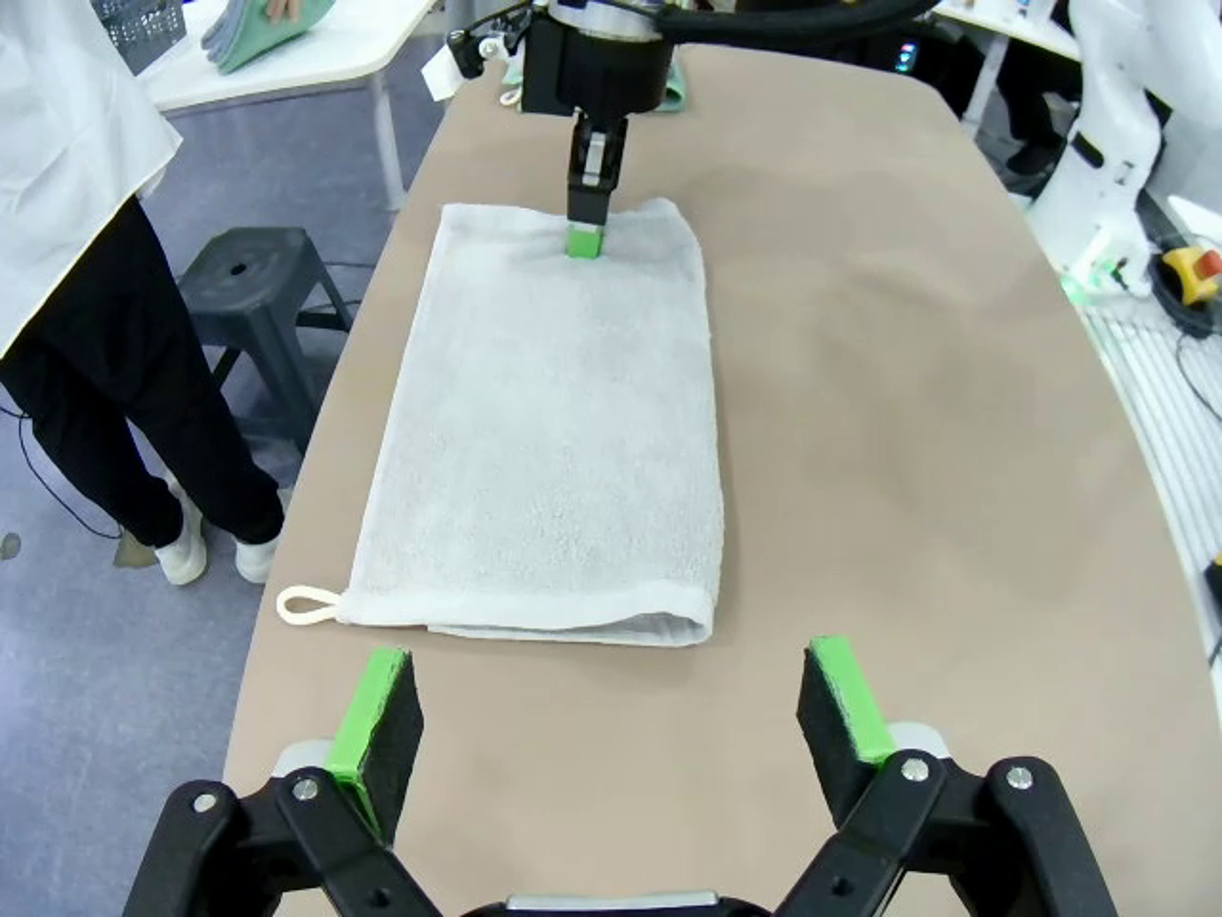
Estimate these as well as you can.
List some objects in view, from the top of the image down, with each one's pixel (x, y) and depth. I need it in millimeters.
- white table: [358, 39]; 794 mm
- green cloth: [676, 86]; 640 mm
- gray plastic stool: [247, 289]; 1144 mm
- white towel: [547, 469]; 396 mm

